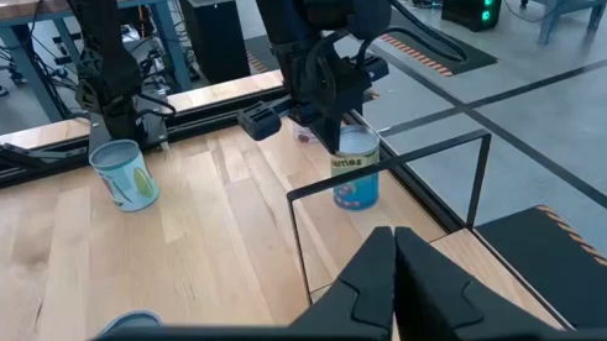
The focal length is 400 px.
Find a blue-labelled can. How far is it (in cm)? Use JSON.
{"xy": [116, 158], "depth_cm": 56.6}
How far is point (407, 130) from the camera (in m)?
2.278
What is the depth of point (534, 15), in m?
3.530
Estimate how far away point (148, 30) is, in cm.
221.4
